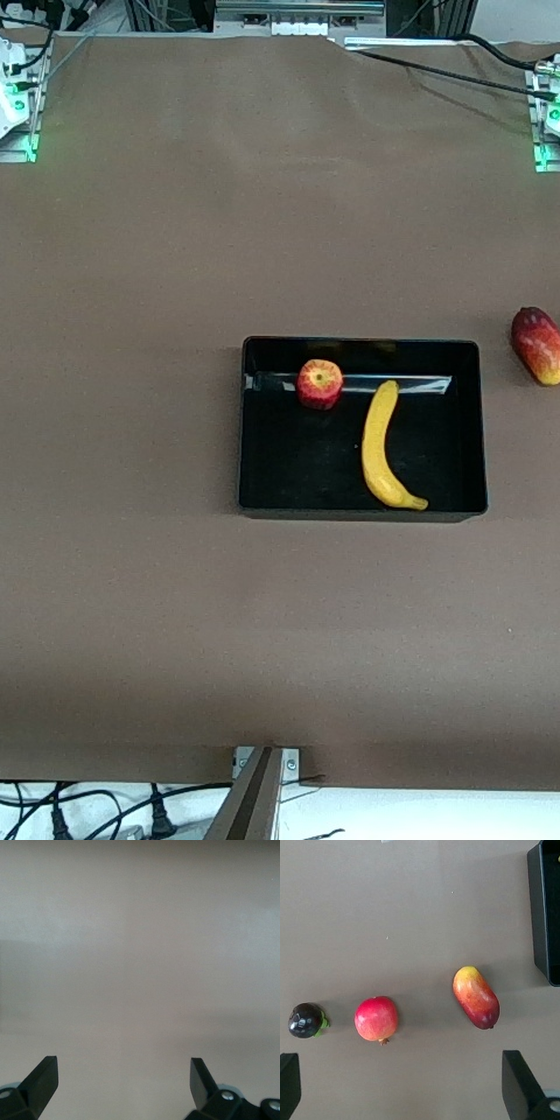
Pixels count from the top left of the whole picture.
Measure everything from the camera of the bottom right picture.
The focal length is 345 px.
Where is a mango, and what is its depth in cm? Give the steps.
Position in the image: (476, 997)
Endpoints: (458, 970), (494, 1024)
Apparent span = sqrt((494 - 458)**2 + (1024 - 970)**2) = 65 px
Physical span ~ 11.8 cm
Depth = focal length * physical span / apparent span = 345 * 11.8 / 65 = 62.6 cm
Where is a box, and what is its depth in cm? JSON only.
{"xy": [540, 918], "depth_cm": 57.7}
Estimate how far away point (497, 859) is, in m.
0.63
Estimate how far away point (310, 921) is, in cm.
64.2
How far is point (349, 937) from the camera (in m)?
0.65
